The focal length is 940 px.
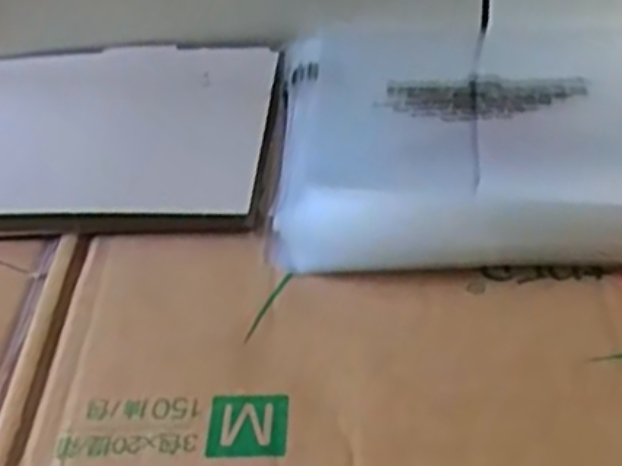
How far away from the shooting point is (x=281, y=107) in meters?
0.570

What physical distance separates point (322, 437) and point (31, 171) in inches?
11.43

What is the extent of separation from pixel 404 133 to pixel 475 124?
4.2 cm

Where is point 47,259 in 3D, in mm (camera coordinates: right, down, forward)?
(-141, 14, 505)

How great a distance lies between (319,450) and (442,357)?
2.93 inches

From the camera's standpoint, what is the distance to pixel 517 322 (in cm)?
44.0

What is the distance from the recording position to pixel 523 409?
39.8 cm

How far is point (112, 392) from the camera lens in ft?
1.393

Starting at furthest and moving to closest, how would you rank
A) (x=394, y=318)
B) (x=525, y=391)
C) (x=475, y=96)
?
(x=475, y=96), (x=394, y=318), (x=525, y=391)

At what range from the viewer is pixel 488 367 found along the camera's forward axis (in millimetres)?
419

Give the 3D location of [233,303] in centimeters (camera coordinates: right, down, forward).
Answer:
(-3.8, 3.5, 46.3)

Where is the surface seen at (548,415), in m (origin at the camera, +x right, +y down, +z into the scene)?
(0.100, 0.077, 0.394)

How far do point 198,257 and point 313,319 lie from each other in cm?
7.9

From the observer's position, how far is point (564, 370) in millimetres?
414

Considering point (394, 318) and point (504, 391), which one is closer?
point (504, 391)

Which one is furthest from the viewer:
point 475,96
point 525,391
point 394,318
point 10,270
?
point 475,96

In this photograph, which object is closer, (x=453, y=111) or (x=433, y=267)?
(x=433, y=267)

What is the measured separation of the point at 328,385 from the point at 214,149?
253 millimetres

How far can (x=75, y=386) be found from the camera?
16.96 inches

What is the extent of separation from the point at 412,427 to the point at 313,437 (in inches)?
1.66

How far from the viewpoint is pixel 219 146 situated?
63.0cm

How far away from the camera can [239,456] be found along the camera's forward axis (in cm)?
39.5

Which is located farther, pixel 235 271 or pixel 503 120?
pixel 503 120
